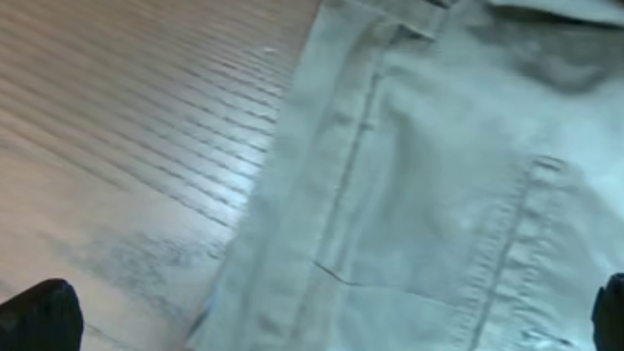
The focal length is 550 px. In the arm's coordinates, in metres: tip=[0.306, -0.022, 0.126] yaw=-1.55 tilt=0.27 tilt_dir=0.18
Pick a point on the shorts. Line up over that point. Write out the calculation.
Shorts: pixel (555, 178)
Where the gripper would land: (349, 130)
Error right in the image: about 0.084 m
Error up in the image: about -0.017 m
Image right, in the arm's axes = (cos(yaw), sin(yaw)) = (cos(-1.55), sin(-1.55)) = (0.021, -1.000)
Image up, in the arm's axes = (-sin(yaw), cos(yaw)) = (1.000, 0.021)
Move = error right * image right + error up * image up = 0.084 * (0.021, -1.000) + (-0.017) * (1.000, 0.021) = (-0.015, -0.084) m
New position = tip + move = (0.306, -0.022) + (-0.015, -0.084) = (0.291, -0.106) m
Length of the move = sqrt((-0.015)^2 + (-0.084)^2) = 0.085 m
Already lined up (within 0.02 m)? 0.085 >= 0.02, so no
